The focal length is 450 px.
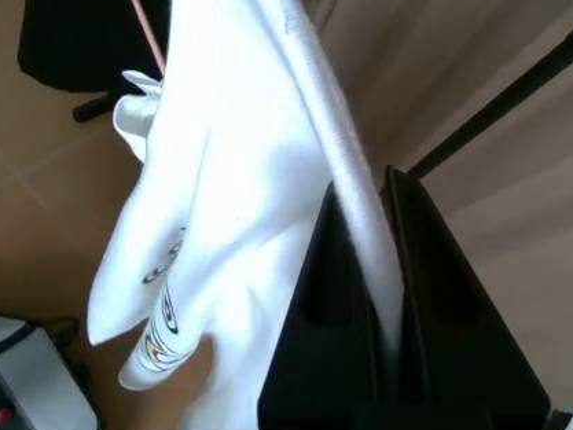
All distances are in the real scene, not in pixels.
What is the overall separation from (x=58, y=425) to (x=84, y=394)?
0.066m

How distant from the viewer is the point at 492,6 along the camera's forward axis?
0.806 metres

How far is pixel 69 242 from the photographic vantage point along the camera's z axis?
128.4 cm

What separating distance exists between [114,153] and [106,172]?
6.8cm

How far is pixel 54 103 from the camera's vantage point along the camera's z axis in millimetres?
1390

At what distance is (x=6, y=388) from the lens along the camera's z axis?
3.085 feet

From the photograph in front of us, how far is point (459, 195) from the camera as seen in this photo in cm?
121.4

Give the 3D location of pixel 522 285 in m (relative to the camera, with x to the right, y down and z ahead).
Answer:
(0.696, 0.208, 1.229)

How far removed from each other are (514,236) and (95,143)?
124.4 cm

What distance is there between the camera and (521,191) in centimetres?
101.8

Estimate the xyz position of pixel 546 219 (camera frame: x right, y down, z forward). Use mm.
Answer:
(634, 11, 1008)

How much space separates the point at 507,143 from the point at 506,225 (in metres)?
0.266

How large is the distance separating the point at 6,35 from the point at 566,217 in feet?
5.429

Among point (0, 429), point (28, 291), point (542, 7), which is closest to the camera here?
point (542, 7)

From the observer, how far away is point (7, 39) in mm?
1407

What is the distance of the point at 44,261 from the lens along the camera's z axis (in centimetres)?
125.4

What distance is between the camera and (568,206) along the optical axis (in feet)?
3.047

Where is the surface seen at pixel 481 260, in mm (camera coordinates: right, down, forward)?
(601, 141, 1301)

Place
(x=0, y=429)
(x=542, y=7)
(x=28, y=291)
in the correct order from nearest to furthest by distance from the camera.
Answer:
(x=542, y=7) < (x=0, y=429) < (x=28, y=291)

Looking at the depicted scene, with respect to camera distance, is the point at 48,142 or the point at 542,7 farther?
the point at 48,142

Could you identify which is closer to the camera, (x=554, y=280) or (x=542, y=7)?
(x=542, y=7)

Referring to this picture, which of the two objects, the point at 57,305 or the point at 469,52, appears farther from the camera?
the point at 57,305

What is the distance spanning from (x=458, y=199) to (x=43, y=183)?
1177 millimetres
